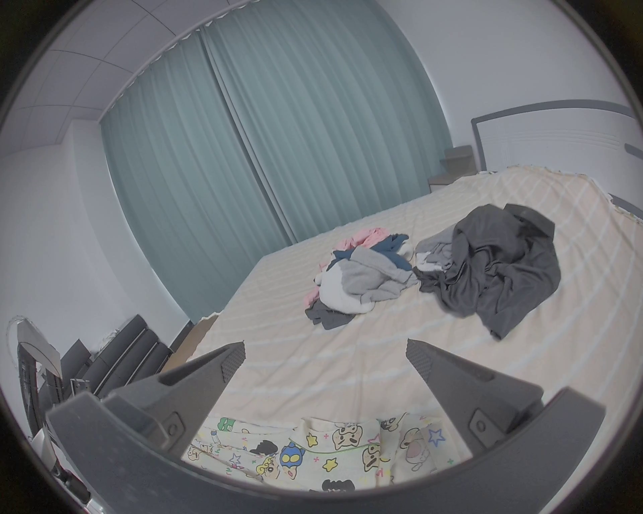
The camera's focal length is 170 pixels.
how far apart the surface at <257, 258> and the surface at <194, 157>
A rough figure will do. Answer in a sentence.
Answer:
The distance of the surface at <257, 258> from the surface at <194, 157> is about 108 centimetres.
Report the depth value at the surface at <257, 258>. A rough figure will do. Answer in a sentence.
Answer:
The distance from the camera to the surface at <257, 258> is 156 centimetres.
Distance of the surface at <466, 150> relative to the surface at <356, 400>? A rough figure will do. Answer in a sentence.
Answer:
The surface at <356, 400> and the surface at <466, 150> sit about 181 centimetres from each other.
Depth reading at the surface at <466, 150>? A rough figure will do. Answer in a sentence.
Answer:
Looking through the camera, the surface at <466, 150> is about 104 centimetres away.
